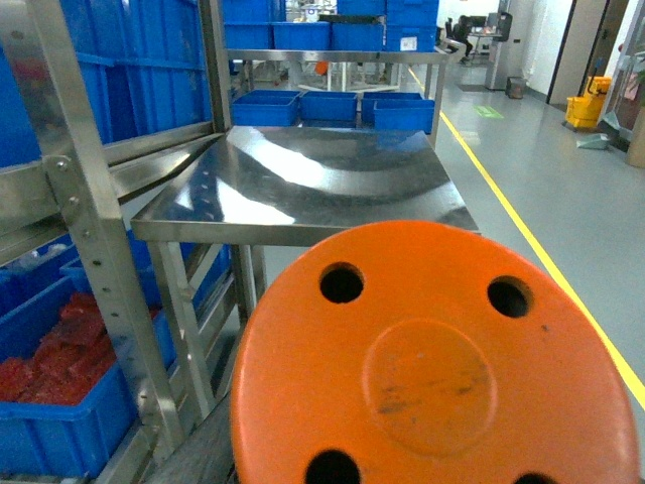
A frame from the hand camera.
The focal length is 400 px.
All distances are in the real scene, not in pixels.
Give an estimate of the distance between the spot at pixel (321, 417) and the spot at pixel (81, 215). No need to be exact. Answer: About 59 centimeters.
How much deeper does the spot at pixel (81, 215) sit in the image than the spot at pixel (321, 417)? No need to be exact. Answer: About 48 centimeters.
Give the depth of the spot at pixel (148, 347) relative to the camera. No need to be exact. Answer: About 70 centimeters.
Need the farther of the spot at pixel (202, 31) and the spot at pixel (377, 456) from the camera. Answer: The spot at pixel (202, 31).
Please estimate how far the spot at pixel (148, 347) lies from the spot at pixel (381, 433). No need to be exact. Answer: About 73 centimeters.
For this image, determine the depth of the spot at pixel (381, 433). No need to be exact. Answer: About 7 centimeters.
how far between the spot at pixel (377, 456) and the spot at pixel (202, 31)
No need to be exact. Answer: About 115 centimeters.
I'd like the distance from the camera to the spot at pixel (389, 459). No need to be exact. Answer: About 6 centimeters.
